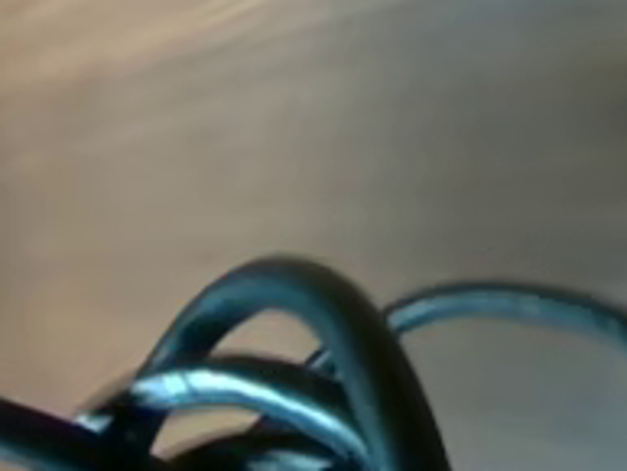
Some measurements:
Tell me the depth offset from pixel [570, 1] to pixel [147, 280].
Pixel [147, 280] is 25.1 cm farther back.
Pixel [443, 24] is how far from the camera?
The depth is 27.6 cm.
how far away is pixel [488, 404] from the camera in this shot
That's 30.4 cm.
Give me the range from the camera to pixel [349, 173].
Close to 33.2 cm.
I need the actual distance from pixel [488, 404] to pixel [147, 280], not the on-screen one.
Straight line: 22.3 cm.
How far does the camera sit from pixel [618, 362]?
Close to 25.6 cm.
